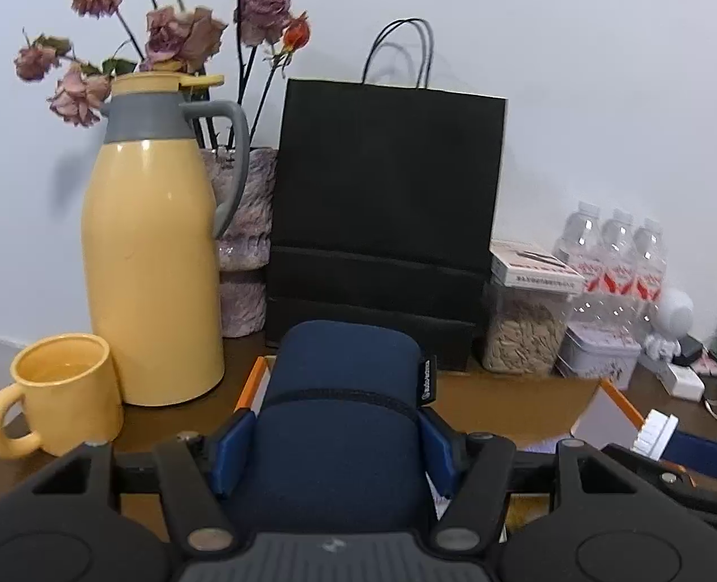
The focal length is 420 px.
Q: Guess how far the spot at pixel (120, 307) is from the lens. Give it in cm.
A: 33.0 centimetres
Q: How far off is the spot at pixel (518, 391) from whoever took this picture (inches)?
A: 14.0 inches
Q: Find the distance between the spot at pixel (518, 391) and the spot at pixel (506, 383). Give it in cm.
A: 1.7 centimetres
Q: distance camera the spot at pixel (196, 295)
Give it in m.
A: 0.368 metres
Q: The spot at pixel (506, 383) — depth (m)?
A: 0.353 metres
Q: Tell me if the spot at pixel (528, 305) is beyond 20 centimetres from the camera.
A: Yes
